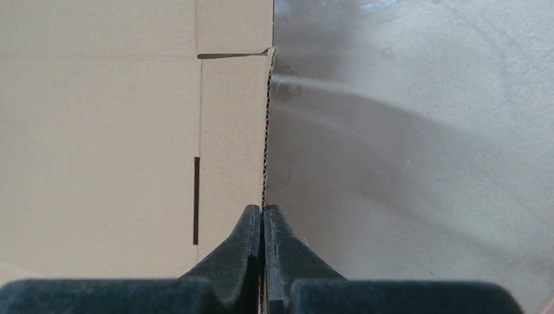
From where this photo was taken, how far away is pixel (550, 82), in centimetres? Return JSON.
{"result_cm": 20.2}
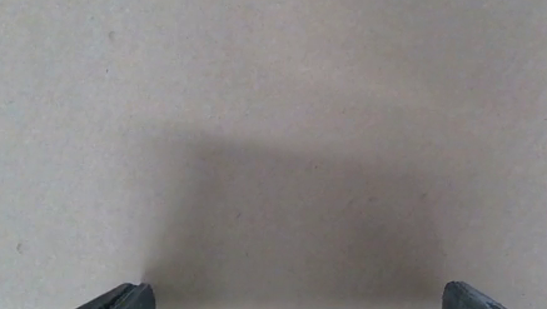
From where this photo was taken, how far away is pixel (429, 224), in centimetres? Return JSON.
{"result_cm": 14.6}
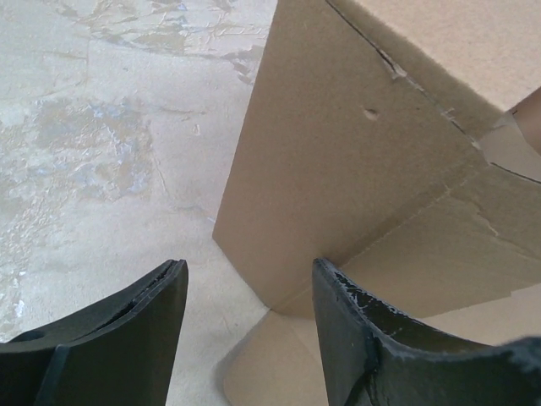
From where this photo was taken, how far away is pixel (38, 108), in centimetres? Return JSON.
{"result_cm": 24.3}
